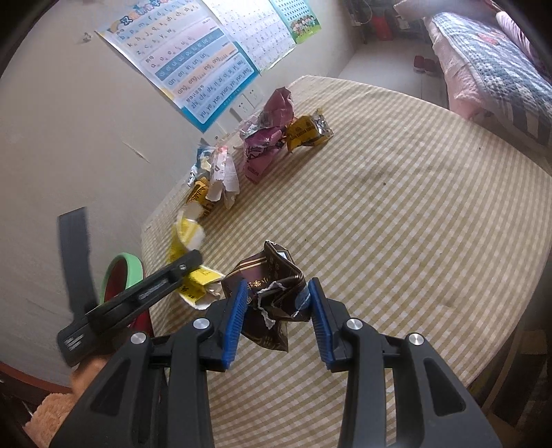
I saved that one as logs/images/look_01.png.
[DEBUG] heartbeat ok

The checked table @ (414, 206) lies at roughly 6.7 inches from the camera.
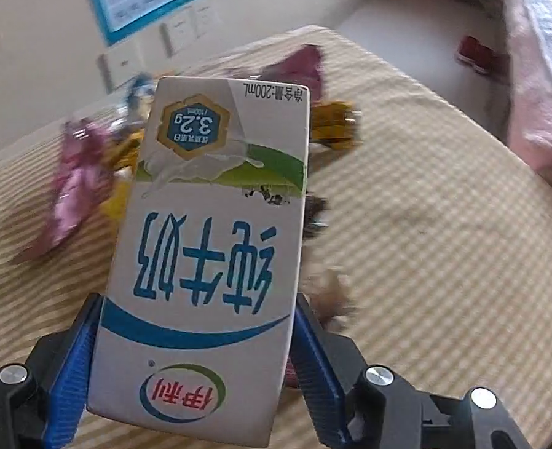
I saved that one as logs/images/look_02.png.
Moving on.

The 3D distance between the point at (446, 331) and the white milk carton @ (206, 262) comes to 8.4 inches.
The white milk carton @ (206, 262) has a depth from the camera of 3.8 inches.
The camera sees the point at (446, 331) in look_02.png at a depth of 9.5 inches.
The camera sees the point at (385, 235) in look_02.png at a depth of 11.4 inches.
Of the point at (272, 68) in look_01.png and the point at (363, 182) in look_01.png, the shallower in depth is the point at (363, 182) in look_01.png.
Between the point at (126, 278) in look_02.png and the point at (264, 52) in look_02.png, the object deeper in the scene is the point at (264, 52) in look_02.png.
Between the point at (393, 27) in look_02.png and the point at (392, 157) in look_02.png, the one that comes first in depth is the point at (392, 157) in look_02.png.
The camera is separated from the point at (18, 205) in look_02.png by 12.0 inches.
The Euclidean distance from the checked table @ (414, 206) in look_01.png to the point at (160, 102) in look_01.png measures 27.4 inches.
